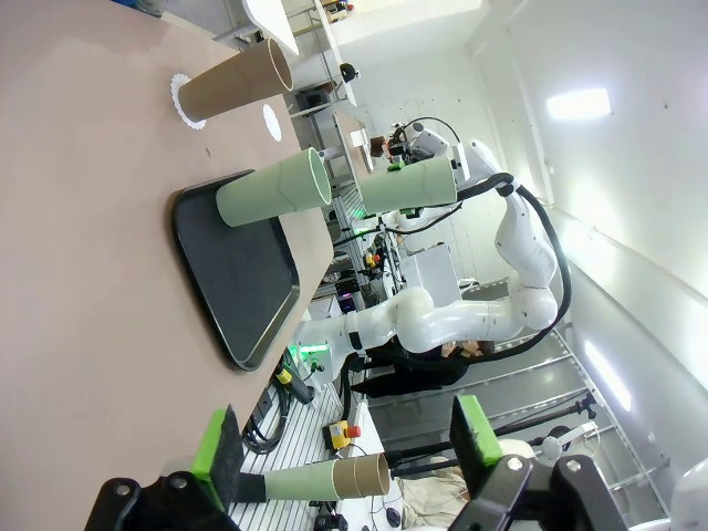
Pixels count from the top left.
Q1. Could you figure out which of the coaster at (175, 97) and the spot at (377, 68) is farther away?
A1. The spot at (377, 68)

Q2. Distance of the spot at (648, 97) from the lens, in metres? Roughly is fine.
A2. 1.91 m

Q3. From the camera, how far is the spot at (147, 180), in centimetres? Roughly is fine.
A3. 42 cm

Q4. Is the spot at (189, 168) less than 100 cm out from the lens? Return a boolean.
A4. True

